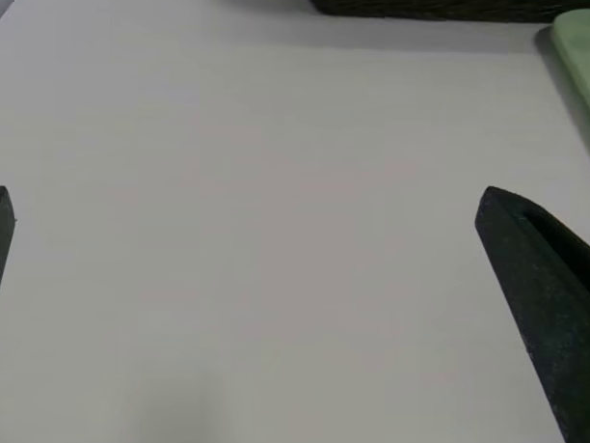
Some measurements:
Relative to the camera, the spot at (54, 31) sits at a depth of 47.0cm.
Going straight from the spot at (53, 107) to the spot at (160, 61) covers 8.9cm.
The spot at (53, 107) appears at a camera distance of 39.8cm.
In the real scene, the spot at (396, 33) and the spot at (499, 322) are separated by 26.4cm, point to point.
